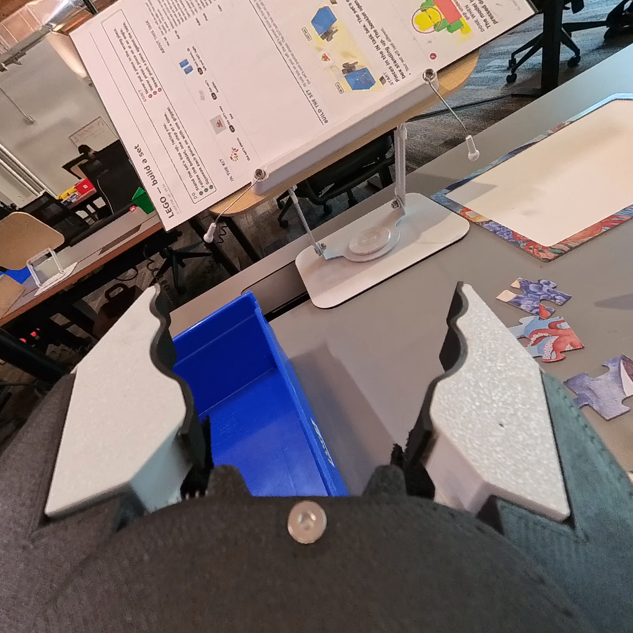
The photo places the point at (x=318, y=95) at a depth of thirty-two centimetres.
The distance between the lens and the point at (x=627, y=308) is twenty-six centimetres.
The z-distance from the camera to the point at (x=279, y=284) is forty-nine centimetres.
